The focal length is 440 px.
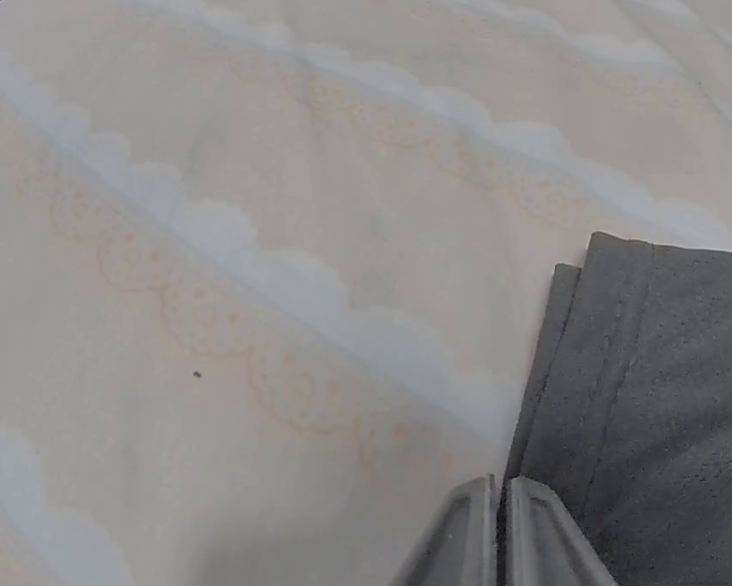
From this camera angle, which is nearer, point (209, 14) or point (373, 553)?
point (373, 553)

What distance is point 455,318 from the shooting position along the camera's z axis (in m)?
0.10

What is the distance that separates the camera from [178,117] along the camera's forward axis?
14.4cm

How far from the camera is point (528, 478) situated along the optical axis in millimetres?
81

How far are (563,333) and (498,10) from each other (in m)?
0.15

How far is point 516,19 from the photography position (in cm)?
16.5

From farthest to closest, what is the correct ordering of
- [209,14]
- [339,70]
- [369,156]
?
[209,14]
[339,70]
[369,156]

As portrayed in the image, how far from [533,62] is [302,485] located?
0.16 m

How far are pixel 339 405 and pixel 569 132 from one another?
0.11 m

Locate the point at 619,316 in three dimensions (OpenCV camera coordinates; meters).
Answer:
(0.058, 0.006, 0.092)

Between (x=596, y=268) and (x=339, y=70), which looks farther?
(x=339, y=70)

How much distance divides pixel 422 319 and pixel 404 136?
0.06 meters

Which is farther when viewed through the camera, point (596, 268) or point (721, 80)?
point (721, 80)

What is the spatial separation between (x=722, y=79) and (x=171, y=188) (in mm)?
221

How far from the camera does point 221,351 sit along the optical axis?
10.4 cm

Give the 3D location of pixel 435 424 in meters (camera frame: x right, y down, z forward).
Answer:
(0.014, 0.028, 0.092)

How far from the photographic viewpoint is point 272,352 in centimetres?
10.3

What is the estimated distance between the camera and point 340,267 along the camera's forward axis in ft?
0.37

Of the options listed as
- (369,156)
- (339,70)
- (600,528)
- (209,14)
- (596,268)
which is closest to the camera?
(600,528)

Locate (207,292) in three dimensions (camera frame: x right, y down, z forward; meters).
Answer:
(-0.039, 0.000, 0.112)

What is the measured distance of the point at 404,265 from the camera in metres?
0.11

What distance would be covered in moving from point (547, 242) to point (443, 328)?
3.8 cm

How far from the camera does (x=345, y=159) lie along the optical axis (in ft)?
0.42
